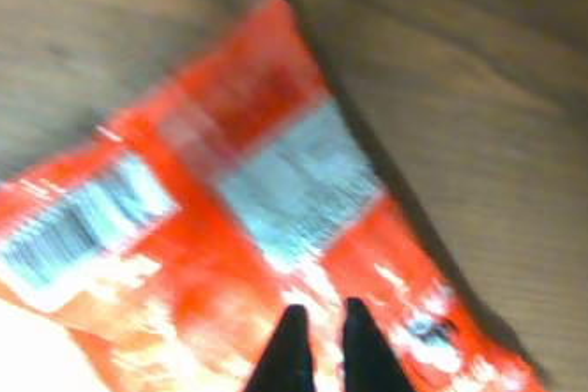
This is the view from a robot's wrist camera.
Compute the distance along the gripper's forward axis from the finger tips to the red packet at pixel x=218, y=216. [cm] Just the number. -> 5.0
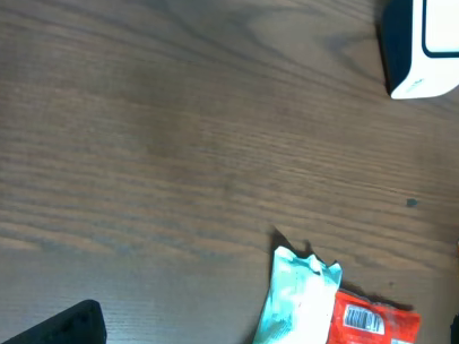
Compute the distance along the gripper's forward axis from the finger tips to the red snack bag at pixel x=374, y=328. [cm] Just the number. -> 19.7
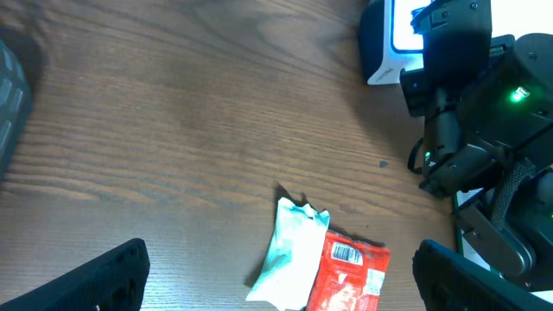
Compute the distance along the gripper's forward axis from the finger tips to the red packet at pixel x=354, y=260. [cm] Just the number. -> 19.7
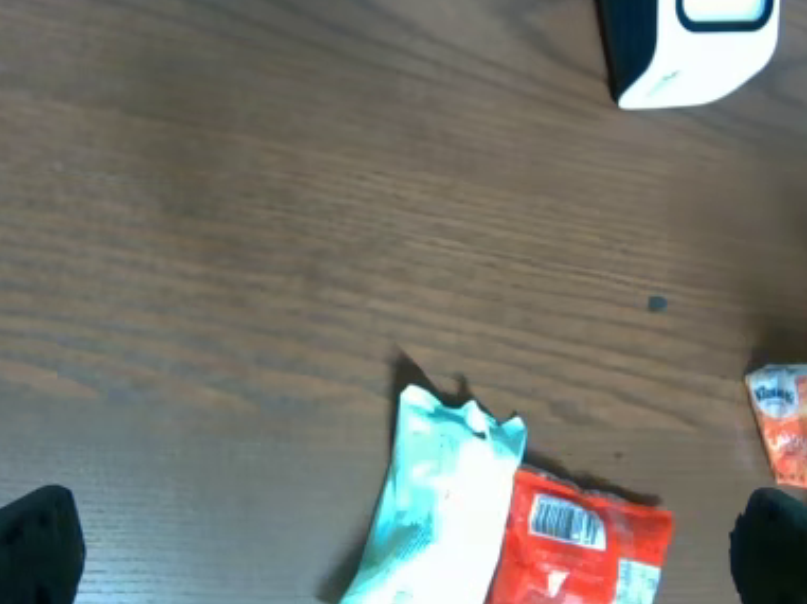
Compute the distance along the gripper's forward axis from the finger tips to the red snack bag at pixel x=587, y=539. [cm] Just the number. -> 19.7
